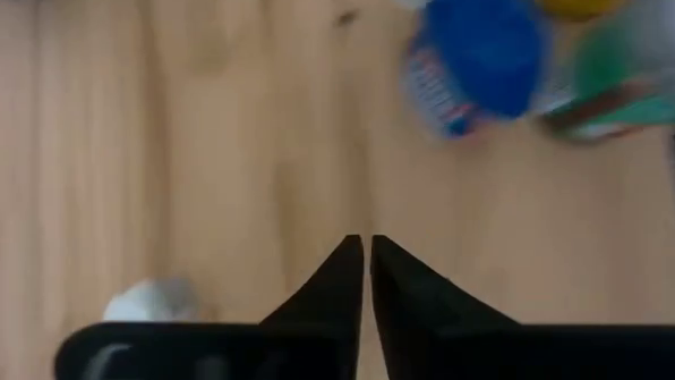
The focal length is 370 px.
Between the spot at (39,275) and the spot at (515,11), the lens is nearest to the spot at (515,11).
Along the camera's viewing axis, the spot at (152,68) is 40 cm out.
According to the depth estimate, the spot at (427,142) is 24 cm from the camera.
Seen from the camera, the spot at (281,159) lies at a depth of 39 cm.
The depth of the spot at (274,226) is 38 cm.
